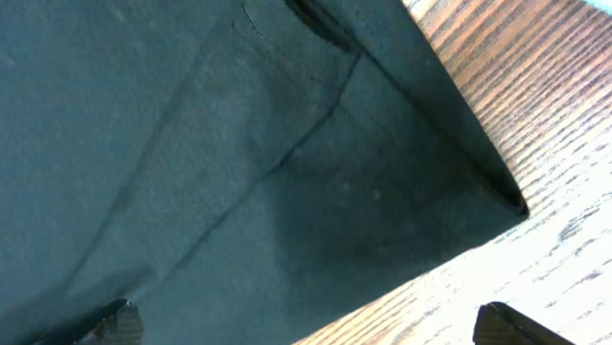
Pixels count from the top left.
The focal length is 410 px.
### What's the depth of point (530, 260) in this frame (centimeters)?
Its depth is about 14.8 cm.

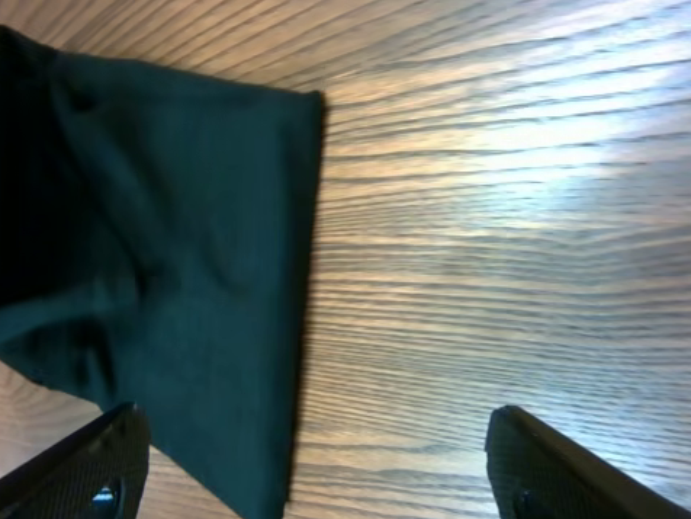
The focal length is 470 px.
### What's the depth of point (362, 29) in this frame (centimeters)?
Its depth is about 19.4 cm.

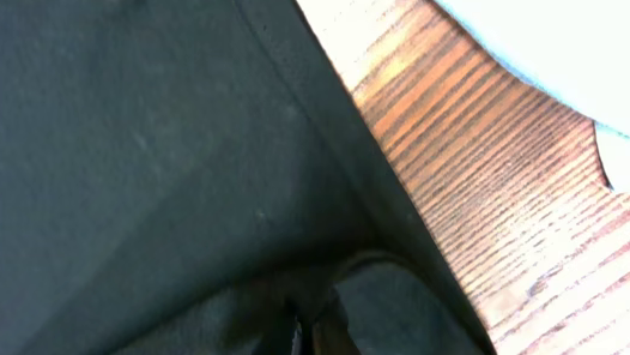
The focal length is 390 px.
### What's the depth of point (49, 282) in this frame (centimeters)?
Its depth is about 18.0 cm.

